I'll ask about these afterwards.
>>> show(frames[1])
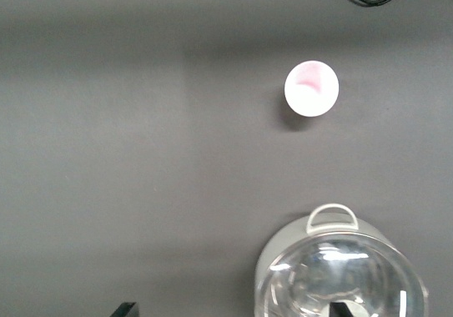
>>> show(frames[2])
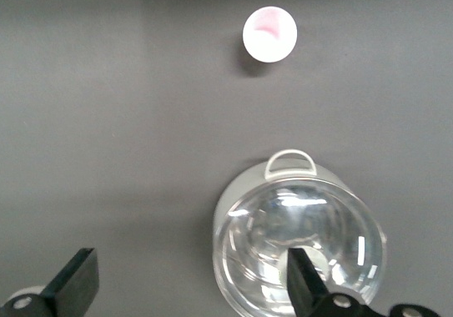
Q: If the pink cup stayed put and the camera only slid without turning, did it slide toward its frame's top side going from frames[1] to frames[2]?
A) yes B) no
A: B)
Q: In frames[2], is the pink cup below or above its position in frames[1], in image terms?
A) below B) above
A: B)
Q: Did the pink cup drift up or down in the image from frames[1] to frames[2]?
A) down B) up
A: B)
